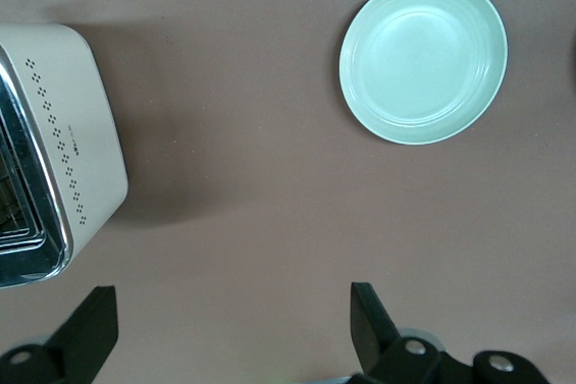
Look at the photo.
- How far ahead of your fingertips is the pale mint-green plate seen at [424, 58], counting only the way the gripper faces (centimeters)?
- 33.4 cm
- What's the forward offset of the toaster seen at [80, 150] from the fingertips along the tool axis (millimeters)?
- 244 mm
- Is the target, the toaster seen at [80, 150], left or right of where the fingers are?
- left
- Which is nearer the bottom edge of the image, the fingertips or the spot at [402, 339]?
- the spot at [402, 339]
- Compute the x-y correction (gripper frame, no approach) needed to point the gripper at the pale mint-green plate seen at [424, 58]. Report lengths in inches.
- right 8.3 in and up 5.5 in
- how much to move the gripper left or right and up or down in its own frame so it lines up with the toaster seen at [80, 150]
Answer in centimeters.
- left 17.7 cm and up 3.4 cm
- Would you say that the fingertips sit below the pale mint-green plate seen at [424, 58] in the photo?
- yes
